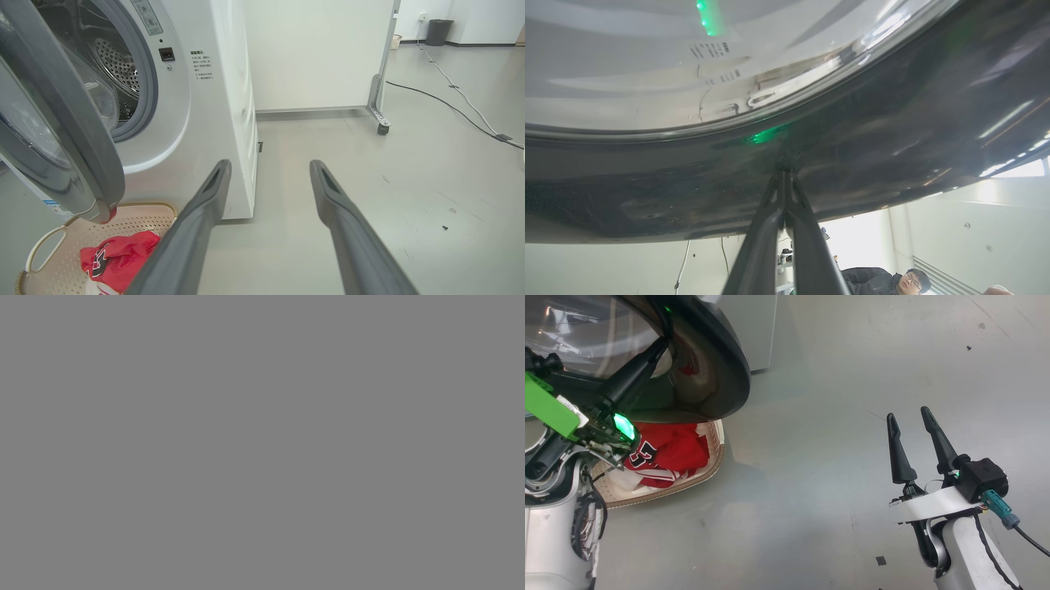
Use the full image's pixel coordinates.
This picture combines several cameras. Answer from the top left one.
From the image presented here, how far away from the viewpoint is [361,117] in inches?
42.84

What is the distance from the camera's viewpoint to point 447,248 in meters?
0.486

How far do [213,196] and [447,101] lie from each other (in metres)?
1.618

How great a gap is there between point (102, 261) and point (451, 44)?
376.7 cm

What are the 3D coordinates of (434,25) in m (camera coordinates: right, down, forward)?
(2.133, -1.674, 2.347)

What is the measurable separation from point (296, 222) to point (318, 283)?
0.173 m

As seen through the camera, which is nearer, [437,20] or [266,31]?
[266,31]

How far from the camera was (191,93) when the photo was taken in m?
0.350

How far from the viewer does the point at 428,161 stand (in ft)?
2.492

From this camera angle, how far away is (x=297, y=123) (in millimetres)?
1090

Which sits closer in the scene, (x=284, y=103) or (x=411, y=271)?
(x=411, y=271)

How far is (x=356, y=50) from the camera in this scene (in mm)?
840

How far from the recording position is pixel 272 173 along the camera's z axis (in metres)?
0.775

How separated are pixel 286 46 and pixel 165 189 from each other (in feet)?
2.436

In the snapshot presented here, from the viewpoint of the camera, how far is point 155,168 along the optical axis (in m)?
0.449

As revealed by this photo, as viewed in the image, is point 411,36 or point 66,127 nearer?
point 66,127

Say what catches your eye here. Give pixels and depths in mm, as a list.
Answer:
- steel drum (115, 60): 685 mm

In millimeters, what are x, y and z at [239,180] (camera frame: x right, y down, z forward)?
(-53, 45, 477)
